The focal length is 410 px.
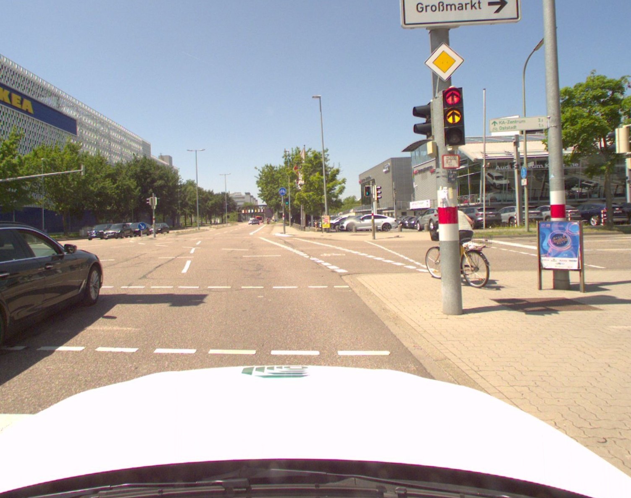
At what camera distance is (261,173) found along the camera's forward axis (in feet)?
217

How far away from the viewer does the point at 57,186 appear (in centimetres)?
5016

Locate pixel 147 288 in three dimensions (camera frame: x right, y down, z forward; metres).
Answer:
(-3.57, 0.82, 8.35)

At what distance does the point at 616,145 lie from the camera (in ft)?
30.8

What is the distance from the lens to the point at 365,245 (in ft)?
61.0

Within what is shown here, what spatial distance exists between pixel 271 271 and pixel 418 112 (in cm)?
593

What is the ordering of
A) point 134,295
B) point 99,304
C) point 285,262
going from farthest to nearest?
point 285,262 → point 134,295 → point 99,304

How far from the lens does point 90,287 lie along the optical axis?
6.63m

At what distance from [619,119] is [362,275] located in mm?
19901

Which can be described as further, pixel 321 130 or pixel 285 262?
pixel 321 130

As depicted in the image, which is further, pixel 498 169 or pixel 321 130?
pixel 498 169

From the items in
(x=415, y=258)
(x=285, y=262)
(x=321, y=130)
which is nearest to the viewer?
(x=285, y=262)

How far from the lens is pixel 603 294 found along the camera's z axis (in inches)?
301

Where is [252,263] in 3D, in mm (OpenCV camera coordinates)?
(-2017, 453, 12590)

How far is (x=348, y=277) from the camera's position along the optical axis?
32.1 feet

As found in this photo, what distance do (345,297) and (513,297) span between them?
2.81m

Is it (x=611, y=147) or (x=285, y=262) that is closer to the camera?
(x=611, y=147)

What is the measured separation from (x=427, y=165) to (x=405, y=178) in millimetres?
17768

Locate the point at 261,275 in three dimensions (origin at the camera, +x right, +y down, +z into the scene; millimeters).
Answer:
(-1388, 637, 10188)

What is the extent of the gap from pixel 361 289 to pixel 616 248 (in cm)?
1158

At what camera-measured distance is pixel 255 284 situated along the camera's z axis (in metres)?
8.81

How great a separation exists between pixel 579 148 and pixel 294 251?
1569 centimetres

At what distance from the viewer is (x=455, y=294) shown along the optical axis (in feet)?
25.1
